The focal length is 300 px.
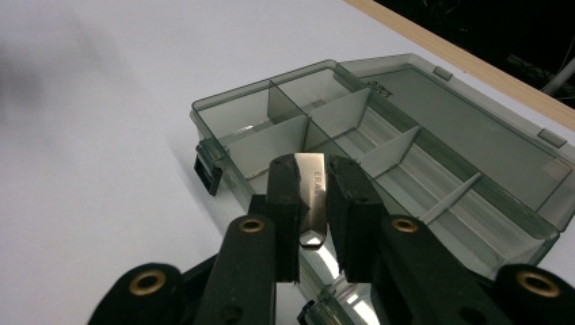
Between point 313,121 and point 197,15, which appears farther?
point 197,15

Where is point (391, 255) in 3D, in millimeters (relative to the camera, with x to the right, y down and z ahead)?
(22, 20, 63)

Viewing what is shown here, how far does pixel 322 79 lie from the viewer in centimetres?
25.9

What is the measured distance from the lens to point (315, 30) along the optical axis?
14.85 inches

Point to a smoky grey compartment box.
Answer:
(380,145)

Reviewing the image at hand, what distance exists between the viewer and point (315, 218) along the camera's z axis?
90 mm

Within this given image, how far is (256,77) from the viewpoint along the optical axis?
0.297 metres

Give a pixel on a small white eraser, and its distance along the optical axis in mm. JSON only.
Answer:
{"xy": [312, 197], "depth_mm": 93}

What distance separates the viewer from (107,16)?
348 millimetres

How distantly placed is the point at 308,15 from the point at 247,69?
0.160 m

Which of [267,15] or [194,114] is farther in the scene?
[267,15]

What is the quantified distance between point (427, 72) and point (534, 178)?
149mm

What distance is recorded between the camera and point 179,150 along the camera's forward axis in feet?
0.738

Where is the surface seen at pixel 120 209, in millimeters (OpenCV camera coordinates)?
(-107, 30, 189)

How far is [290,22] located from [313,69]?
0.173 meters

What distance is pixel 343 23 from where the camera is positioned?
1.303 feet

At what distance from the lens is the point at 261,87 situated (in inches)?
8.86

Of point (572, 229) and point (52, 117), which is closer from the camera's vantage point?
point (572, 229)
